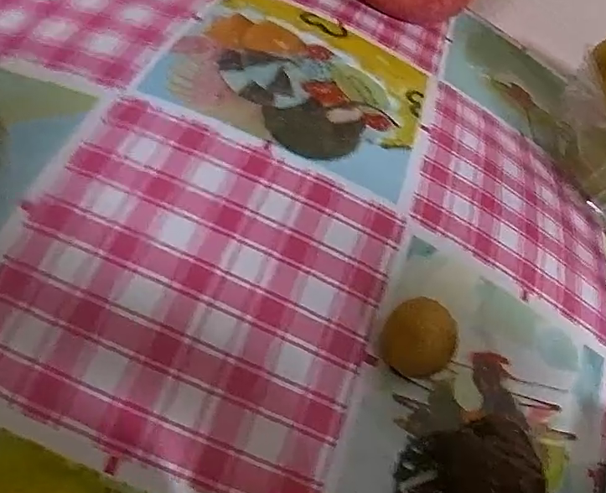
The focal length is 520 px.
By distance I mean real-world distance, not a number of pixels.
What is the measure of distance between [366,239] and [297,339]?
0.165 ft

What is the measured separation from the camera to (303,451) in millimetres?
145

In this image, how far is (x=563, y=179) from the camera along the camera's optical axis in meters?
0.280

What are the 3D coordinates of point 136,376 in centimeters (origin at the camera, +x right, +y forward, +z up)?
(-4.8, 13.9, -3.6)

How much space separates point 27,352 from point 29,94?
0.350 ft

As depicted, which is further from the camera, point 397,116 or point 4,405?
point 397,116

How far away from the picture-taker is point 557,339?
20.5 cm

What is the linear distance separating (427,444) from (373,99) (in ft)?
0.516

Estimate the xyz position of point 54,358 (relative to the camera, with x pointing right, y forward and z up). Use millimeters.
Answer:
(-71, 133, -29)

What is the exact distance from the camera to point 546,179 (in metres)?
0.268

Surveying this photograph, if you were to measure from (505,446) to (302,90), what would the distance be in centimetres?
16.5

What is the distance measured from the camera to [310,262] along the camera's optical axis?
179 mm

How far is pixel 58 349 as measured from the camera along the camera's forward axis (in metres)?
0.135

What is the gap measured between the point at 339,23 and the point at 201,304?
0.632ft

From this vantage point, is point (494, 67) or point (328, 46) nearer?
point (328, 46)

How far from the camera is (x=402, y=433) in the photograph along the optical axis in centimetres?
16.0

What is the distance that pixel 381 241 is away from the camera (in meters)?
0.194

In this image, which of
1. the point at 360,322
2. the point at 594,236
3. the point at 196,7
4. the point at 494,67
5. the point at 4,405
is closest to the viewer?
the point at 4,405

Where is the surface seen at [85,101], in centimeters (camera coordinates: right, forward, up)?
(-8.1, 18.3, 6.0)

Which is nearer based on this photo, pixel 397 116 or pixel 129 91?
pixel 129 91

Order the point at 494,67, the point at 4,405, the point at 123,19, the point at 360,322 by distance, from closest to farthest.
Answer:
1. the point at 4,405
2. the point at 360,322
3. the point at 123,19
4. the point at 494,67

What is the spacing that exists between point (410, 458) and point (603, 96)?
225 mm

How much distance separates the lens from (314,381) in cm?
15.8
